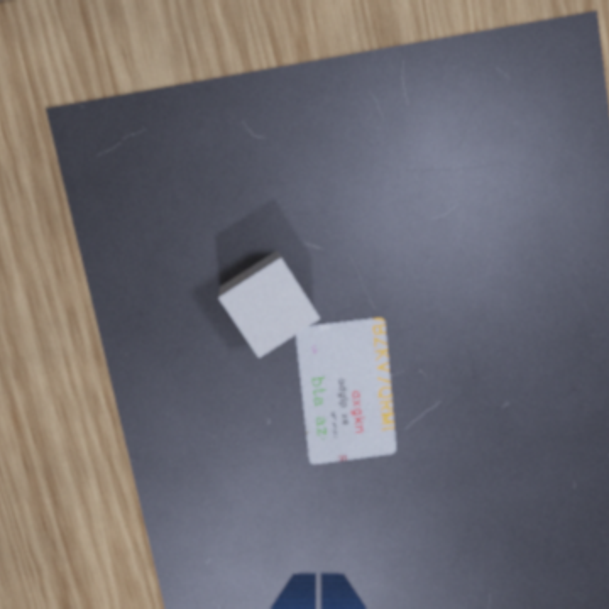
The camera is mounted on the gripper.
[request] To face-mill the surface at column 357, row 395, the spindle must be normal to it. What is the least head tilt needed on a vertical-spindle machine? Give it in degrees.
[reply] 0
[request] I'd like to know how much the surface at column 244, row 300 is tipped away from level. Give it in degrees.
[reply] 0
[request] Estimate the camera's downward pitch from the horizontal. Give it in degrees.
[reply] 79
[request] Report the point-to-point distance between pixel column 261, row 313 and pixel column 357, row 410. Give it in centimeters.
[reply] 10
